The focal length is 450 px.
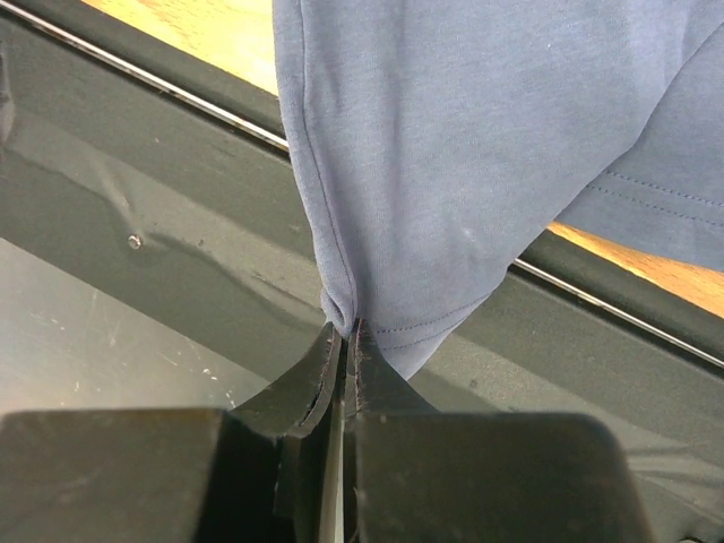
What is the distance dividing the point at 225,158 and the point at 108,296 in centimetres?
12.7

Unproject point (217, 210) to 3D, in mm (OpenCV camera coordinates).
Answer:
(-70, -31, 214)

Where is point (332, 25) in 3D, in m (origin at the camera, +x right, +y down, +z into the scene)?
(-0.011, -0.086, 0.153)

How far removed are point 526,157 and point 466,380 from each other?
11.0 centimetres

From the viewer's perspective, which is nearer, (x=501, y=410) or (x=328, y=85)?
(x=328, y=85)

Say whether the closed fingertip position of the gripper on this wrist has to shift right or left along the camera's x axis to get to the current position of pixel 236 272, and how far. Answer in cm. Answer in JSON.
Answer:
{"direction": "left", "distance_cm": 5.9}

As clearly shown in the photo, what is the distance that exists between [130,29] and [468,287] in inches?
6.99

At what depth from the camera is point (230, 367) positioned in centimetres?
26.0

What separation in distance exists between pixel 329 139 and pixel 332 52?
29 millimetres

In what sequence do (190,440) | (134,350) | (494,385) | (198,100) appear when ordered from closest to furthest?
1. (190,440)
2. (198,100)
3. (494,385)
4. (134,350)

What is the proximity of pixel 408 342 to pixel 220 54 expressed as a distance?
0.454 ft

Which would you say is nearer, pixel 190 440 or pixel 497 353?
pixel 190 440

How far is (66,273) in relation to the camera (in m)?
0.265

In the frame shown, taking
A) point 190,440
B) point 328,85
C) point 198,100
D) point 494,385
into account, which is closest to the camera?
point 190,440

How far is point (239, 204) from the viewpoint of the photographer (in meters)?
0.209

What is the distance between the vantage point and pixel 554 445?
0.032 m

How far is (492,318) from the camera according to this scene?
0.652ft

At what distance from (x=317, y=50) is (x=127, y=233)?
0.486 feet

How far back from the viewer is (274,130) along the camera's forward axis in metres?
0.189

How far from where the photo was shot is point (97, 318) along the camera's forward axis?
275 millimetres

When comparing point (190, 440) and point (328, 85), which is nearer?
point (190, 440)

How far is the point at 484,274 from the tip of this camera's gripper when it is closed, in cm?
6.1

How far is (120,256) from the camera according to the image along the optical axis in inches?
9.63

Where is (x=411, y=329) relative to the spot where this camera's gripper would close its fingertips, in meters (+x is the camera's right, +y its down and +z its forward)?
(0.023, 0.002, 0.021)

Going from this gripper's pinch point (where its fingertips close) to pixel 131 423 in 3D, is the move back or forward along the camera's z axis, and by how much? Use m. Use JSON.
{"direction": "back", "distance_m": 0.116}

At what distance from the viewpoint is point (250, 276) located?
0.740 ft

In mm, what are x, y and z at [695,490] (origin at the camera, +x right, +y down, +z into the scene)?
(156, 101, 208)
